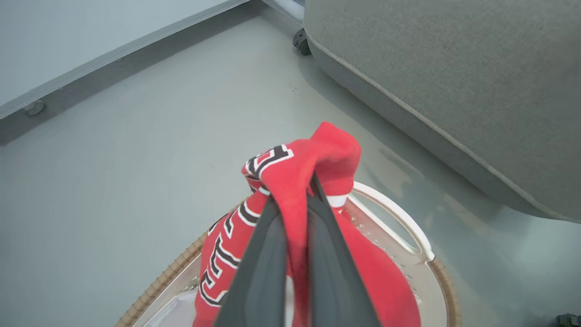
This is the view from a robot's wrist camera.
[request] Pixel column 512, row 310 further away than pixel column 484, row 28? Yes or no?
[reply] Yes
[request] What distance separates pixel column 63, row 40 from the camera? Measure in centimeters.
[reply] 33.8 cm
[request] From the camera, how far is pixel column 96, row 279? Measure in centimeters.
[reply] 30.8 cm
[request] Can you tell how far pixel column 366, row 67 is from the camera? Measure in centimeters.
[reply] 36.2 cm
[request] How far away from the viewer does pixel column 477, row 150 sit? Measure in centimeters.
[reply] 31.0 cm
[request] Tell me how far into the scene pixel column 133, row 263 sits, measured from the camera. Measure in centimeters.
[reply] 32.3 cm
